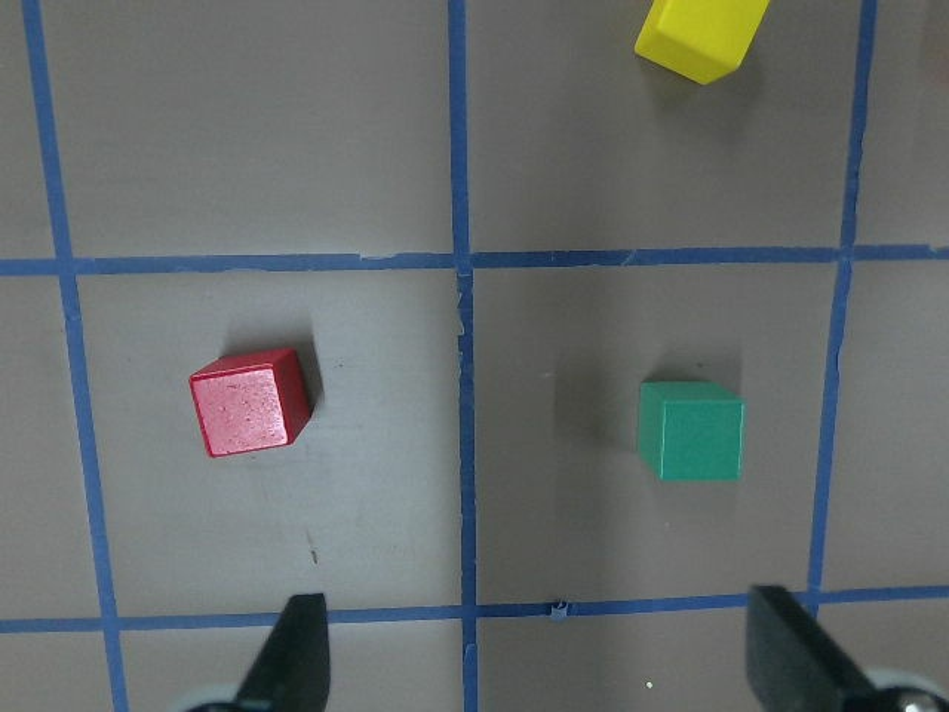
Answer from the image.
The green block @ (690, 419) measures 6 cm across.
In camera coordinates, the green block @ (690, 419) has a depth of 40 cm.
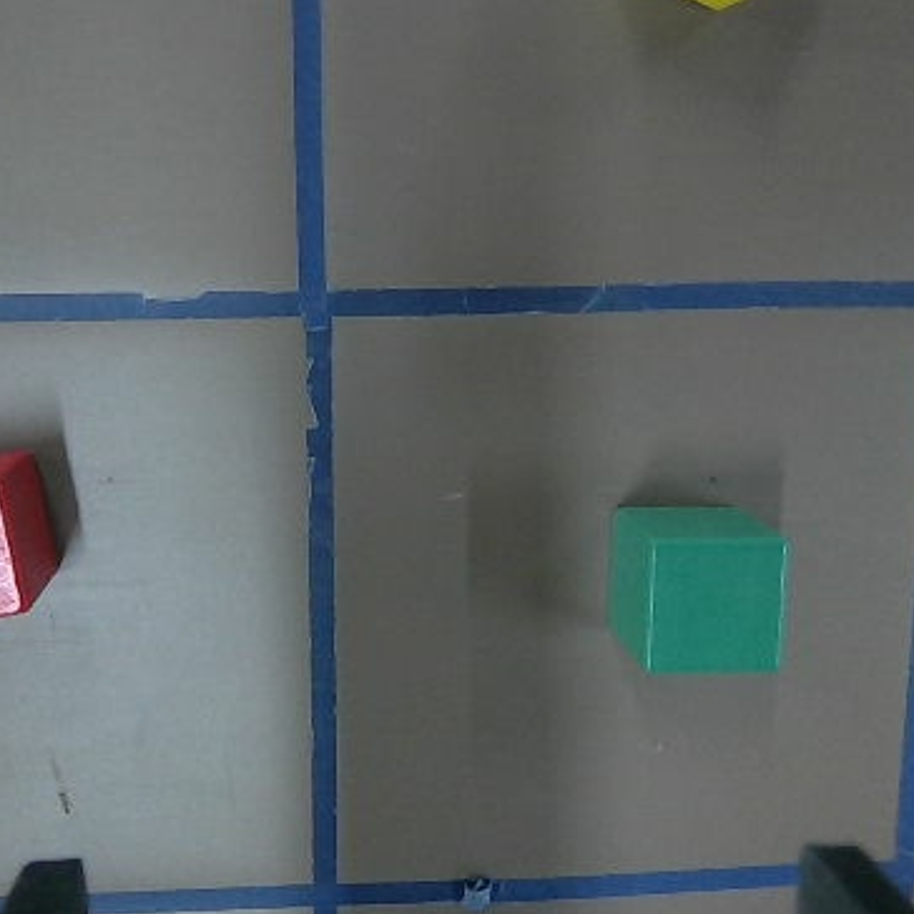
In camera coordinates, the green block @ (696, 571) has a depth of 40 cm.
